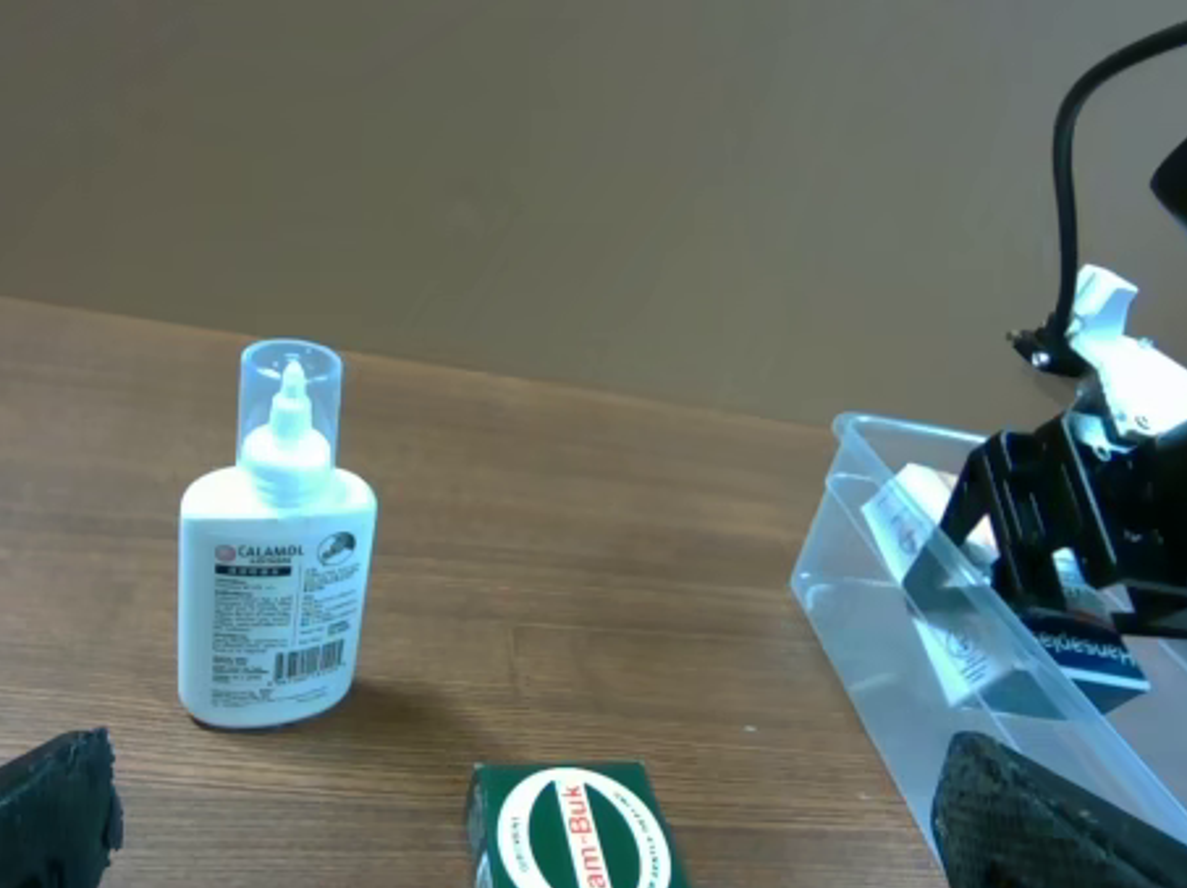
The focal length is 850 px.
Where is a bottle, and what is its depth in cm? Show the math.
Location: (276, 512)
Edges: (179, 534), (373, 534)
Span in the image = 373 - 179 = 194 px
True span ≈ 6.0 cm
Distance from the camera = focal length * true span / span in the image = 850 * 6.0 / 194 = 26.3 cm
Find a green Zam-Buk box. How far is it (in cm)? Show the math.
Location: (572, 850)
Edges: (475, 852), (674, 852)
Span in the image = 674 - 475 = 199 px
True span ≈ 6.4 cm
Distance from the camera = focal length * true span / span in the image = 850 * 6.4 / 199 = 27.3 cm
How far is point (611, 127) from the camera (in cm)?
55.0
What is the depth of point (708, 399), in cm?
66.0
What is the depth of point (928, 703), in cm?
34.0
